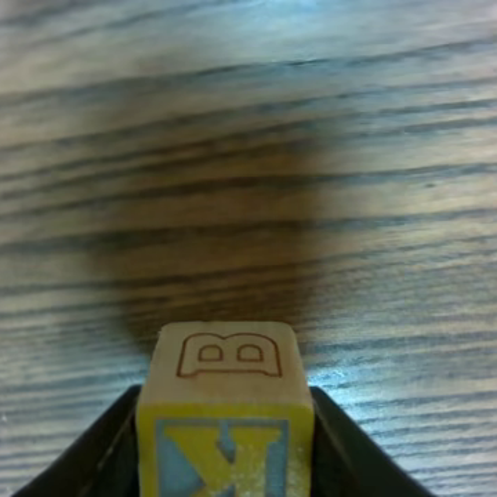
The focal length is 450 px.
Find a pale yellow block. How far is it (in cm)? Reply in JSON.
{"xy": [225, 406], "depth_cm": 7.5}
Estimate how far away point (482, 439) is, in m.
0.109
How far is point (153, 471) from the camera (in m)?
0.077
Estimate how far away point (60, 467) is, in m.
0.061
